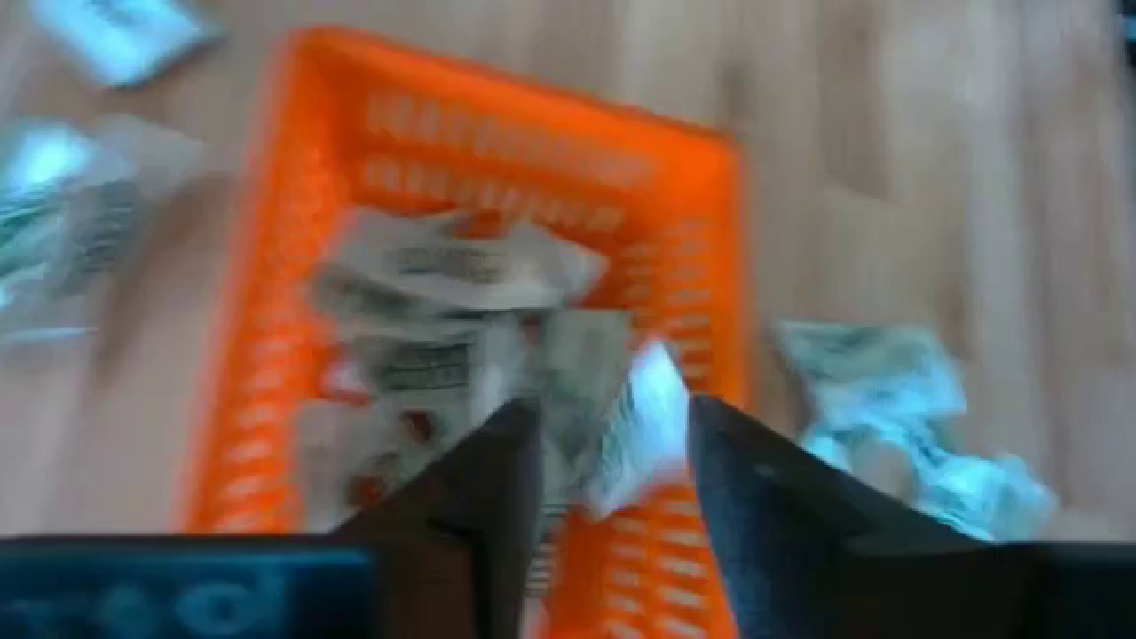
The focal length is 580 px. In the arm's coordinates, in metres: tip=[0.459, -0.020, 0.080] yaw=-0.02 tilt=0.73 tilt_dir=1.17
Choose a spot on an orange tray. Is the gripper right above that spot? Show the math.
Orange tray: pixel (409, 132)
Spot straight below the gripper: (528, 458)
Gap right in the image ≈ -0.046 m
Gap up in the image ≈ 0.077 m
Image right, in the arm's axes = (cos(yaw), sin(yaw)) = (cos(-0.02), sin(-0.02)) = (1.000, -0.020)
Image up, in the arm's axes = (-sin(yaw), cos(yaw)) = (0.020, 1.000)
Move = gap right * image right + gap up * image up = -0.046 * (1.000, -0.020) + 0.077 * (0.020, 1.000) = (-0.044, 0.078) m
Target = tip + move = (0.459, -0.020) + (-0.044, 0.078) = (0.415, 0.058) m
Distance to move = sqrt((-0.044)^2 + 0.078^2) = 0.090 m
Lined up (within 0.02 m)? 0.090 >= 0.02, so no
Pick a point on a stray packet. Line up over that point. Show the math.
Stray packet: pixel (128, 36)
Spot straight below the gripper: (528, 458)
Gap right in the image ≈ -0.121 m
Gap up in the image ≈ 0.108 m
Image right, in the arm's axes = (cos(yaw), sin(yaw)) = (cos(-0.02), sin(-0.02)) = (1.000, -0.020)
Image up, in the arm's axes = (-sin(yaw), cos(yaw)) = (0.020, 1.000)
Move = gap right * image right + gap up * image up = -0.121 * (1.000, -0.020) + 0.108 * (0.020, 1.000) = (-0.119, 0.110) m
Target = tip + move = (0.459, -0.020) + (-0.119, 0.110) = (0.340, 0.090) m
Distance to move = sqrt((-0.119)^2 + 0.110^2) = 0.162 m
Lined up before moving (within 0.02 m)? 0.162 >= 0.02, so no
